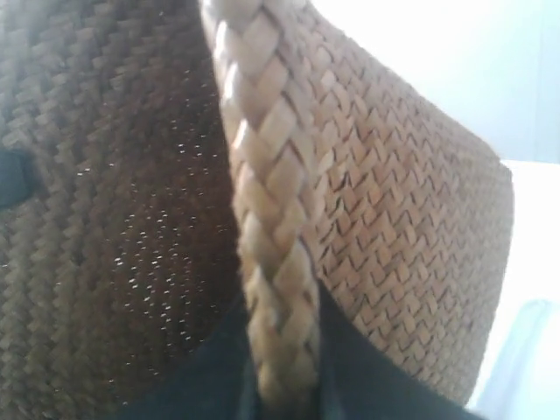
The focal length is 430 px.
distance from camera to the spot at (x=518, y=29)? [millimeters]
606 millimeters

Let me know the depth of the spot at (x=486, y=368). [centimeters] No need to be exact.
39 centimeters

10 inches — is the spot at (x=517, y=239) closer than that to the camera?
no

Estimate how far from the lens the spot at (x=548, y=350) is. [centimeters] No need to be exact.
39 centimeters

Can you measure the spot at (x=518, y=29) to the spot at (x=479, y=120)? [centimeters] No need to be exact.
15 centimeters

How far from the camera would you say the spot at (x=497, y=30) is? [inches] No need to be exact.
25 inches

